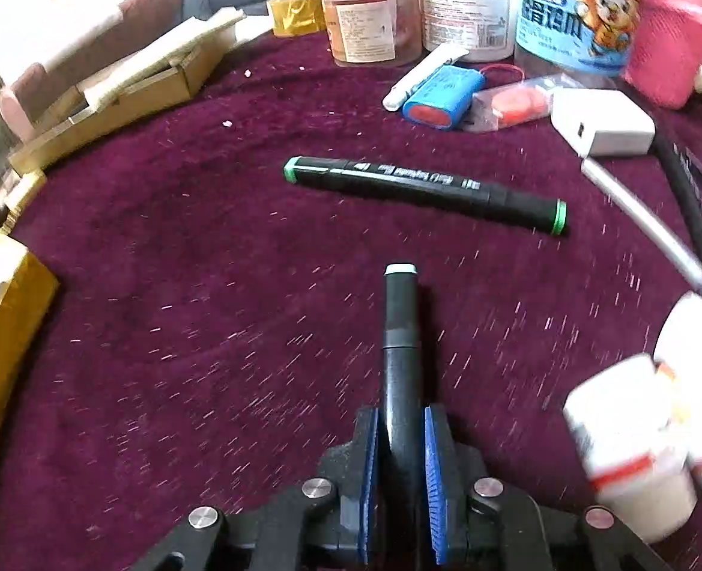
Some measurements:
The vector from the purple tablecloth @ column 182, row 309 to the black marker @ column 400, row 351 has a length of 11.5 centimeters.
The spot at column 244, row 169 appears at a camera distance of 22.6 centimeters.
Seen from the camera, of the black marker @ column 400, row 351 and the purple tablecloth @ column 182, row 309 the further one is the purple tablecloth.
